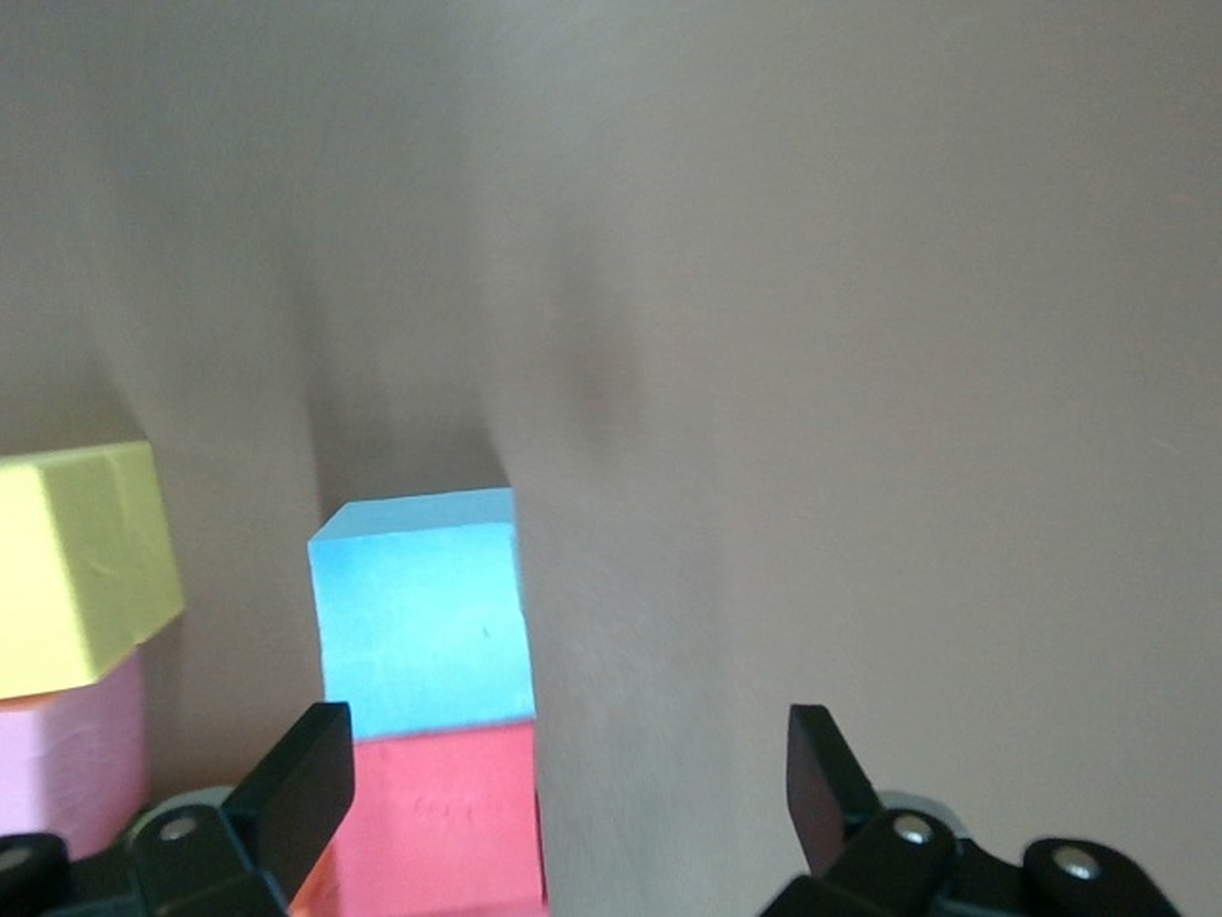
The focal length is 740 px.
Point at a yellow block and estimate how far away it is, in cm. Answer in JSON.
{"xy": [90, 587], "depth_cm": 20.4}
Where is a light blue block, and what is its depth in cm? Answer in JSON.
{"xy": [426, 654], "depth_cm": 20.8}
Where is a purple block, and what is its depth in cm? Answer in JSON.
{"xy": [73, 763], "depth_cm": 21.8}
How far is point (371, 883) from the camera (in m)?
0.213
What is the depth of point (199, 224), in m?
0.245
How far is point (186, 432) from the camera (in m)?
0.253
